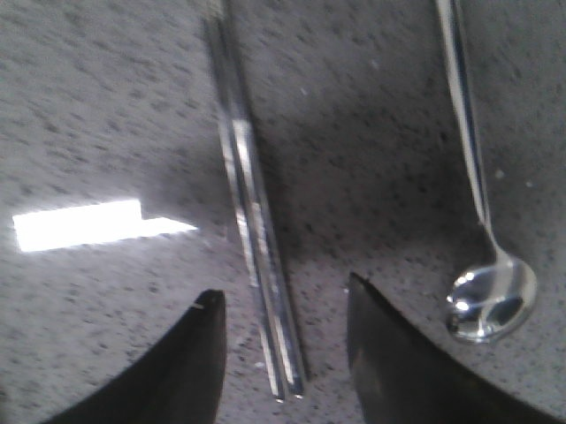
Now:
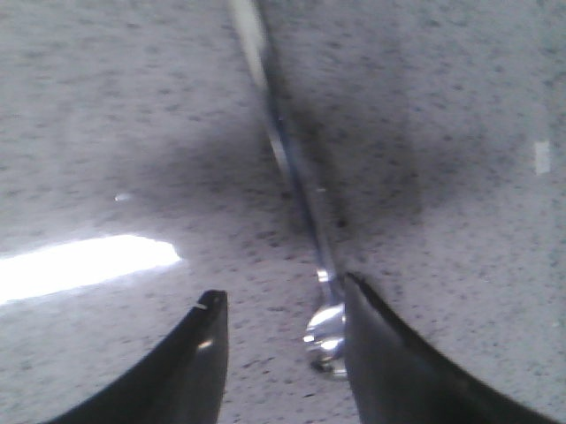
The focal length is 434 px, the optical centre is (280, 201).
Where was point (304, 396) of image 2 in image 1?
hidden
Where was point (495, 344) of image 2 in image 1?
out of view
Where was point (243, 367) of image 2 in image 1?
hidden
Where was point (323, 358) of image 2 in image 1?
[453, 318]
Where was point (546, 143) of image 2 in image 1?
out of view
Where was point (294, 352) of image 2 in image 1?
[425, 308]
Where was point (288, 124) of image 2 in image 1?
[462, 51]
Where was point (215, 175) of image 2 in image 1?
[371, 104]
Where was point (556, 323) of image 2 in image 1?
out of view
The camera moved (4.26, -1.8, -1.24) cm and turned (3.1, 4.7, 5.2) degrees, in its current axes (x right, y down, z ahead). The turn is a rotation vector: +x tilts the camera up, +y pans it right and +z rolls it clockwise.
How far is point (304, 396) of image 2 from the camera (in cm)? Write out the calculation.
Same point in image 1: hidden, so can't triangulate
Depth ≈ 19.7 cm
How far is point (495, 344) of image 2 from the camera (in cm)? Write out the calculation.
Same point in image 1: out of view, so can't triangulate
Depth ≈ 20.8 cm
